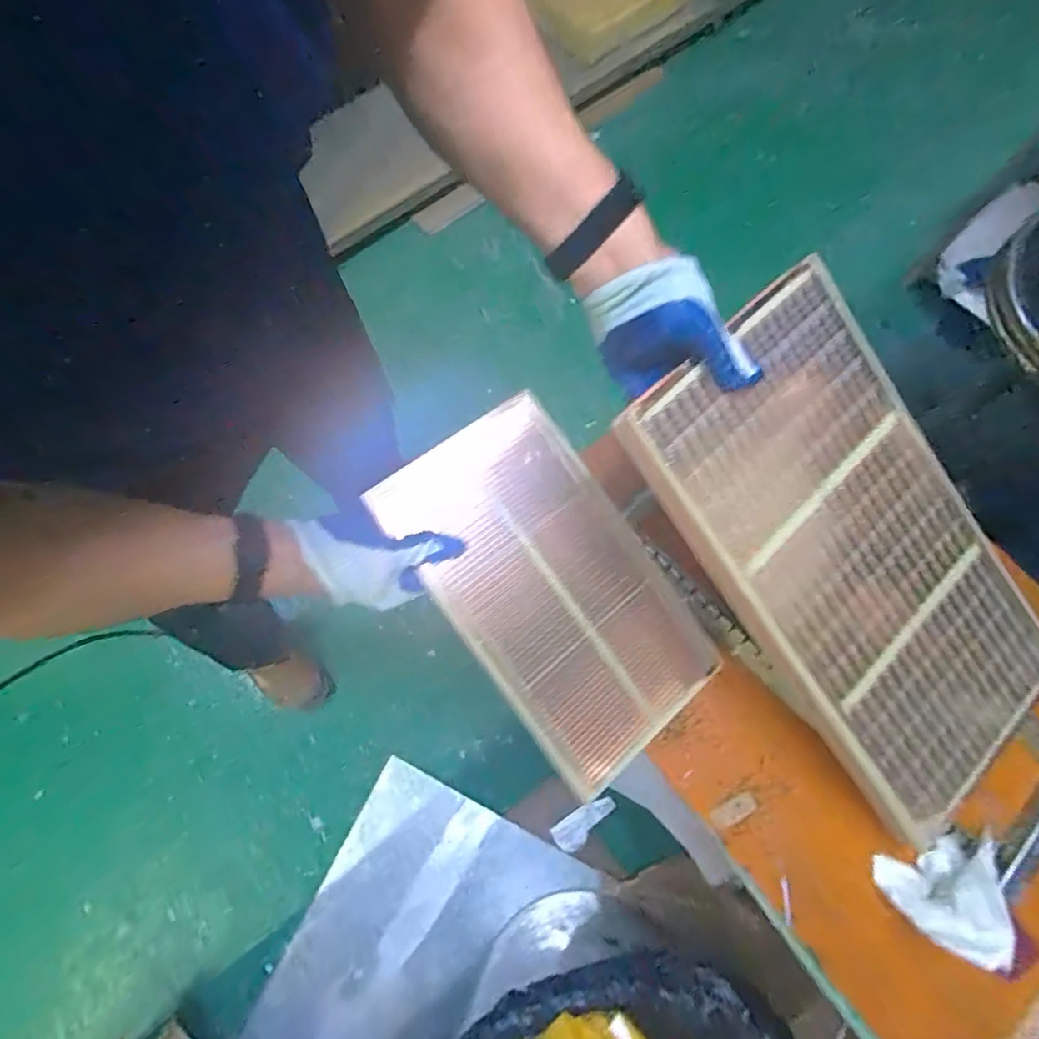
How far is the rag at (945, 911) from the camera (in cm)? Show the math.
Endpoints: (873, 882), (1001, 882)
True size: about 11.7 cm
Size in the image = 1001 - 873 = 128 px
Focal length: about 570 px
Depth = focal length * true size / size in the image = 570 * 11.7 / 128 = 52.1 cm
